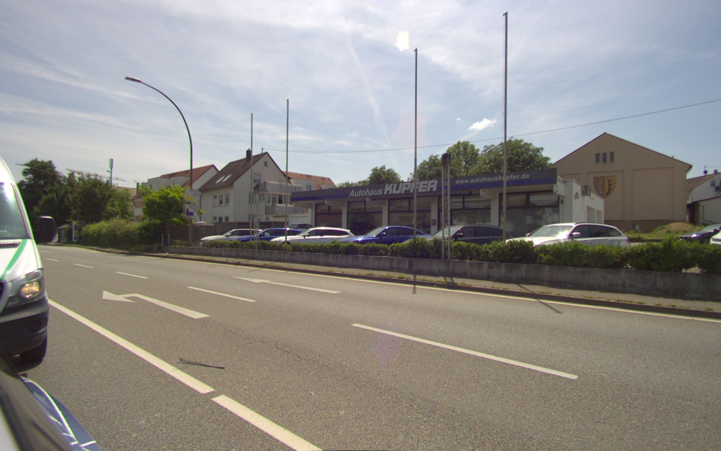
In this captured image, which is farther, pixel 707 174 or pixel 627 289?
pixel 707 174

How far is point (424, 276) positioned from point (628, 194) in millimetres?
46326

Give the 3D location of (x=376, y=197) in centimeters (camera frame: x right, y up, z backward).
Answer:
(149, 177, -2540)

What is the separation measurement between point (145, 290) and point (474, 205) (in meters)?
20.4

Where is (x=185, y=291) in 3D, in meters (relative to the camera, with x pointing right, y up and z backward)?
(-4.17, -1.60, -9.24)

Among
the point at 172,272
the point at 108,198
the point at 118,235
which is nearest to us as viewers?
the point at 172,272

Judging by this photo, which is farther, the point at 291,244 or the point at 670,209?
the point at 670,209

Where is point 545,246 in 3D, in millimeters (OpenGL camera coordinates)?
(4630, -533, -9088)

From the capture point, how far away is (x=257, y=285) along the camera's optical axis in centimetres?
990

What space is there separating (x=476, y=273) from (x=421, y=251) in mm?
1912

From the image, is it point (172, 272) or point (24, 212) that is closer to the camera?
point (24, 212)

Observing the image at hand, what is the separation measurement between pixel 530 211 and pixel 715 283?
60.8 feet

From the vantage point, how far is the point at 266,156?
5056cm

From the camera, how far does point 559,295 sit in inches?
291

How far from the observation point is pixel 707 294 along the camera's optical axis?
6.93 meters

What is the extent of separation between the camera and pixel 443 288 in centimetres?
913

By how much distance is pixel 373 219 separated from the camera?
129 ft

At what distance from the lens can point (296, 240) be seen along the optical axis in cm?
1874

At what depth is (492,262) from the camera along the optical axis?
10.00 metres

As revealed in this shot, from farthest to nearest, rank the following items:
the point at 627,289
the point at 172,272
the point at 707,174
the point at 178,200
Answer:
the point at 707,174 → the point at 178,200 → the point at 172,272 → the point at 627,289

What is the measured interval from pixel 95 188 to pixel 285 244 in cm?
4765

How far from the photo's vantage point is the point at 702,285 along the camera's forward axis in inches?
275

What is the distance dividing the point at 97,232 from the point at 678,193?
210 ft
